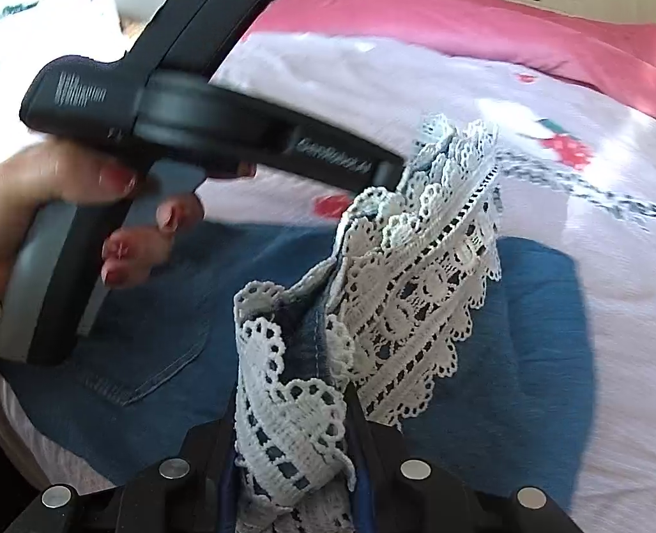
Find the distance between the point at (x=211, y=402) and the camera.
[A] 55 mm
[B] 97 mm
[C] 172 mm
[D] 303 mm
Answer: C
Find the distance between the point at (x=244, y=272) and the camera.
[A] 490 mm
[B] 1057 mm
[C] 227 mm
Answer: C
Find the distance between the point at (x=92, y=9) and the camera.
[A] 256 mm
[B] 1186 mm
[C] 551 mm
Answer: B
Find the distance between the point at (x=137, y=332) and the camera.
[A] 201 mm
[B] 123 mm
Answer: A
